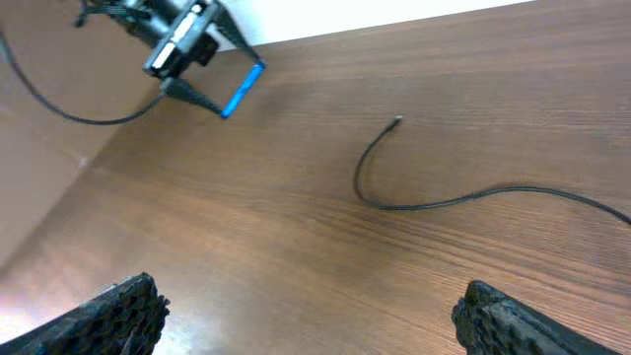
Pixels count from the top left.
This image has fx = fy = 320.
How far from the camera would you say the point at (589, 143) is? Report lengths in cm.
About 32.3 cm.
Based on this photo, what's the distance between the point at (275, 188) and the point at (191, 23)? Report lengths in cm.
About 24.5 cm.
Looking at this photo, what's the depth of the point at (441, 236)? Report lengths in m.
About 0.335 m.
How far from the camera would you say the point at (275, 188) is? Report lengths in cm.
About 48.6 cm.
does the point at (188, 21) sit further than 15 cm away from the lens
Yep.
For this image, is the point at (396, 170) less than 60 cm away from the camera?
Yep.
